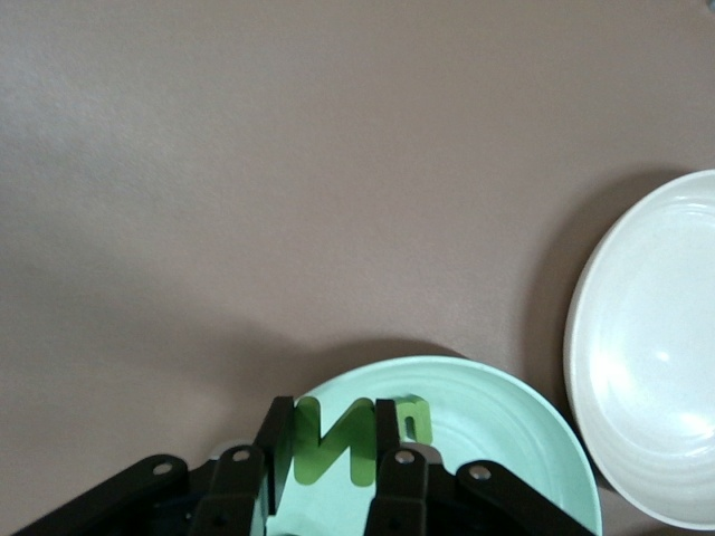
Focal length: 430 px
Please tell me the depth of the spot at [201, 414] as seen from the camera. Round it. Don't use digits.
twenty-one centimetres
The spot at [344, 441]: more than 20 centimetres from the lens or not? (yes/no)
no
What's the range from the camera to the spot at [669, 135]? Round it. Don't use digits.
twenty-six centimetres
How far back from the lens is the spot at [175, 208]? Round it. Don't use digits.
twenty centimetres
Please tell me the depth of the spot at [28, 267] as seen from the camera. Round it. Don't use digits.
nineteen centimetres
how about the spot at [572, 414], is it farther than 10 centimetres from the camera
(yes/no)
yes
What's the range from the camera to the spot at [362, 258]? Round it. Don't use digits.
twenty-two centimetres
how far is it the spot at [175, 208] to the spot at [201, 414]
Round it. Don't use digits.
ten centimetres
